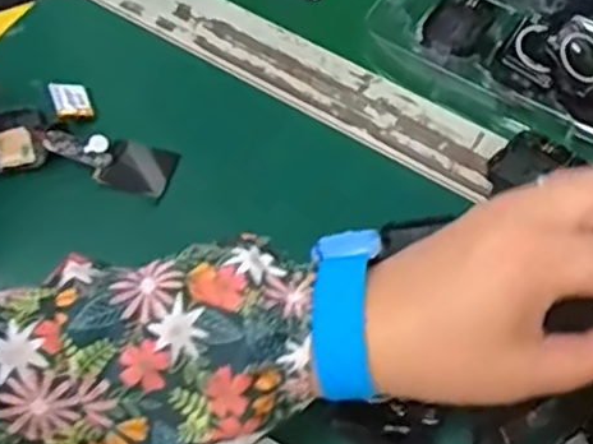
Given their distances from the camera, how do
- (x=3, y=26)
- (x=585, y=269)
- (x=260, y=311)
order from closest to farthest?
1. (x=585, y=269)
2. (x=260, y=311)
3. (x=3, y=26)

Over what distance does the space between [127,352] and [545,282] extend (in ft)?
0.499

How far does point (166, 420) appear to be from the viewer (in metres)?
0.301

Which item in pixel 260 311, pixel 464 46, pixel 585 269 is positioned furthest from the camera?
pixel 464 46

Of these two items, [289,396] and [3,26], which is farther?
[3,26]

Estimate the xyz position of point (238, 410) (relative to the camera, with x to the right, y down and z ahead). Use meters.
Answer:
(-0.020, 0.067, 0.290)

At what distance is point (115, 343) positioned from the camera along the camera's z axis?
30.2 cm

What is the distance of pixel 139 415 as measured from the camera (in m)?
0.301

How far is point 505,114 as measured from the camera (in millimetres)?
420

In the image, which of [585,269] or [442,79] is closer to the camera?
[585,269]

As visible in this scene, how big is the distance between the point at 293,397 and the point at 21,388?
96mm

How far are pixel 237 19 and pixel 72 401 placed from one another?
0.268m

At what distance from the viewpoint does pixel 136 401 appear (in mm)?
300

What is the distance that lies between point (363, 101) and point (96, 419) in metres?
0.227

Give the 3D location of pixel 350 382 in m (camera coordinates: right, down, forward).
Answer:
(0.021, 0.059, 0.297)

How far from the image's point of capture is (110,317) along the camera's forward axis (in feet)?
0.998

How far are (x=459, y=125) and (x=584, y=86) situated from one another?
0.230 feet

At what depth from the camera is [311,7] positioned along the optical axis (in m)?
0.494

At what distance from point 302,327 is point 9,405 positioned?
0.106m

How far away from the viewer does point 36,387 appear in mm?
301

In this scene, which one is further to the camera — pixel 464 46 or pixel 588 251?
pixel 464 46

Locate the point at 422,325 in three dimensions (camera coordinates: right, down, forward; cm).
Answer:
(4.5, 3.7, 28.0)

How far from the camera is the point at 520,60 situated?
41.1 cm
